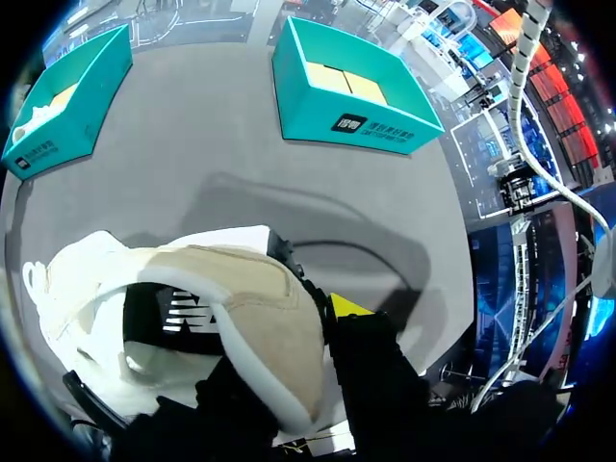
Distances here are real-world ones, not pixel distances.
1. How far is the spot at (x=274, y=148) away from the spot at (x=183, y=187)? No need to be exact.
About 18 cm
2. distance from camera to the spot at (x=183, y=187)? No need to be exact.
About 28 cm
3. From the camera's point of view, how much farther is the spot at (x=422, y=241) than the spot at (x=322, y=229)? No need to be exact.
About 10 cm
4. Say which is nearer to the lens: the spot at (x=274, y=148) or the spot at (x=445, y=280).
The spot at (x=274, y=148)
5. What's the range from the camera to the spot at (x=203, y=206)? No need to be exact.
About 29 cm
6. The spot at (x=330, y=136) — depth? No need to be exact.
About 38 cm
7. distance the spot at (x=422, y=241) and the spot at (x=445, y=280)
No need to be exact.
About 16 cm
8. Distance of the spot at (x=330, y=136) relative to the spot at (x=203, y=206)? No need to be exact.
About 27 cm
